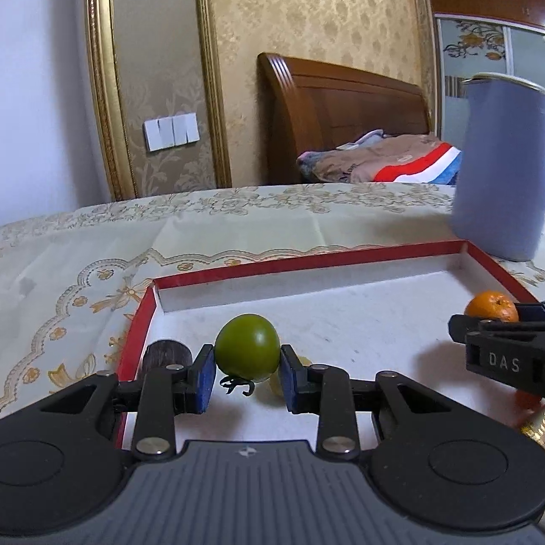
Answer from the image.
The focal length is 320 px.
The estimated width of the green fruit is 3.2cm.
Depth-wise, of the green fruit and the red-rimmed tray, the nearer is the green fruit.
